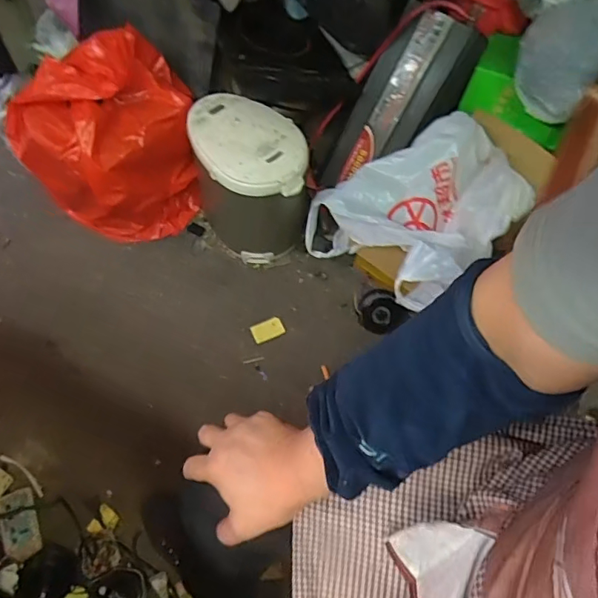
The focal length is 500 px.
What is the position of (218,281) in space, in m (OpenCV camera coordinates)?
(-0.195, -0.043, 1.207)

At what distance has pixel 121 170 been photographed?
1050 mm

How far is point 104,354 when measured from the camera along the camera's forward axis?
112.2cm

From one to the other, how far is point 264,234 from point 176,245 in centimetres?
22.2

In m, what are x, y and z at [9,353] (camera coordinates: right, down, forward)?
(-0.645, 0.121, 1.110)

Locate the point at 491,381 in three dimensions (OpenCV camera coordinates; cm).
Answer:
(11.9, 5.1, 31.0)

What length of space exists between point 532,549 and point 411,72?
0.980 m

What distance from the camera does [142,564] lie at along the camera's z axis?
914mm

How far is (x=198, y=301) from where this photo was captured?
46.33 inches

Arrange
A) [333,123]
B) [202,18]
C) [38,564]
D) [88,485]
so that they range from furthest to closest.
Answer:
[333,123], [202,18], [88,485], [38,564]

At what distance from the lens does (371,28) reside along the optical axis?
3.357 feet

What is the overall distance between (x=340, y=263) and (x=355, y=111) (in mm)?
353

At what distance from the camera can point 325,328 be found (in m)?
1.158

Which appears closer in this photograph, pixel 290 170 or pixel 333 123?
pixel 290 170

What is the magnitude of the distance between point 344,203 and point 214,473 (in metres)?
0.668

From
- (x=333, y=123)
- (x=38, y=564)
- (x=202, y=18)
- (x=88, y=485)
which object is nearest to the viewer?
(x=38, y=564)

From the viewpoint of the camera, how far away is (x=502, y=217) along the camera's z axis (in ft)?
3.081

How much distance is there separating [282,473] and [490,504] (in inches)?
7.32

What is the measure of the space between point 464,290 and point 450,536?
0.241m

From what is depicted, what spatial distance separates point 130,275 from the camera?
1197 millimetres

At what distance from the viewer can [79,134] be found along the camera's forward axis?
99.9 centimetres

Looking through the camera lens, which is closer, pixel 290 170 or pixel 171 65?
pixel 290 170
